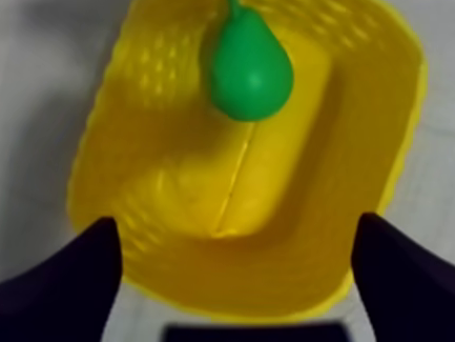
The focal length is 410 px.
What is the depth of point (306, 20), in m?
0.31
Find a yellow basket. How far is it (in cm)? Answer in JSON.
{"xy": [369, 157], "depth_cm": 26.4}
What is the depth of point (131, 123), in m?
0.29
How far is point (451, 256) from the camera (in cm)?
33.7
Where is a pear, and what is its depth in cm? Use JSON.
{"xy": [249, 65], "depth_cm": 26.2}
